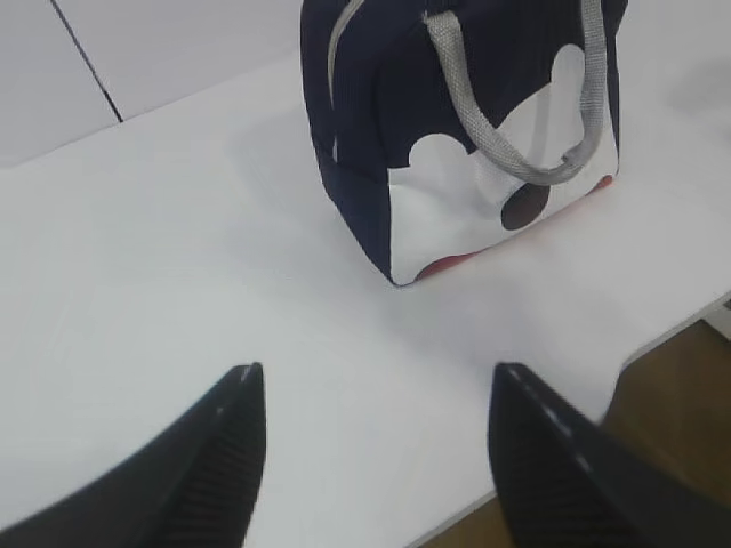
Give me the in-plane correction for aiming the gripper at the lunch bag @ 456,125.
(A) left by 5.1 cm, up by 2.4 cm
(B) left by 5.1 cm, down by 2.4 cm
(C) right by 5.1 cm, down by 2.4 cm
(D) right by 5.1 cm, up by 2.4 cm
(D)
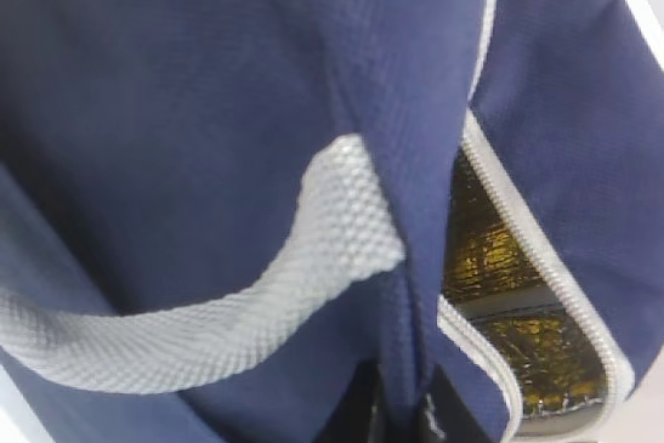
Give me the in-plane correction for aiming the gripper at the grey handle @ 244,328.
(A) right by 2.6 cm, up by 2.5 cm
(B) left by 2.6 cm, down by 2.5 cm
(C) left by 2.6 cm, up by 2.5 cm
(D) right by 2.6 cm, down by 2.5 cm
(C)
